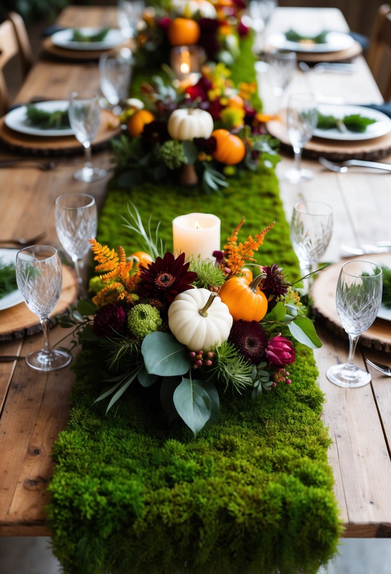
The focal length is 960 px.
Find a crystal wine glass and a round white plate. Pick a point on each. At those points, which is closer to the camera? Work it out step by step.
Crystal wine glass: pixel (356, 316), depth ≈ 154.3 cm
Round white plate: pixel (313, 48), depth ≈ 306.9 cm
Compare the depths: 154.3 < 306.9
Closer: crystal wine glass
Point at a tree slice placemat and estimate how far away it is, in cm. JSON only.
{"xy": [80, 53], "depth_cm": 311.2}
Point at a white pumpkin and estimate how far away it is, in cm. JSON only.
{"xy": [199, 319], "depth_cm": 147.0}
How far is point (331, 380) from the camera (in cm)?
161.6
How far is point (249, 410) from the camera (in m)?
1.514
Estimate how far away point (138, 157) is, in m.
2.231
